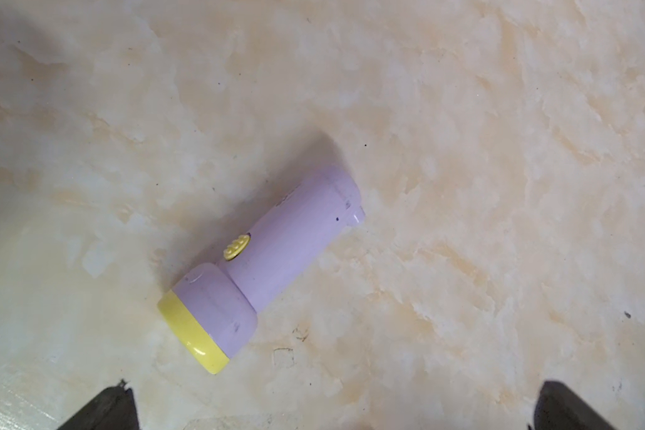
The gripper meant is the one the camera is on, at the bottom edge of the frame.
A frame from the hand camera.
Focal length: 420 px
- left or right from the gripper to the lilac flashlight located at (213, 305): left
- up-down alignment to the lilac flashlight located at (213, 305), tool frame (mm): 54 down
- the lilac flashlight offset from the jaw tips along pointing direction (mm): 90
